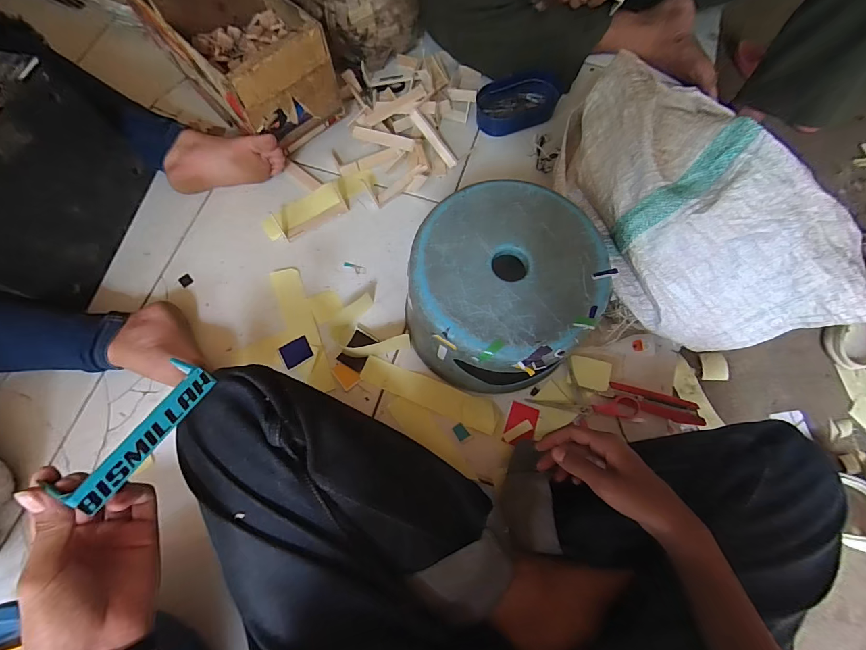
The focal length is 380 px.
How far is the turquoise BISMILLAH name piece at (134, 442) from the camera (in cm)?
28.0
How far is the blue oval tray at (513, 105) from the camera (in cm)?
69.9
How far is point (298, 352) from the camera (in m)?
0.568
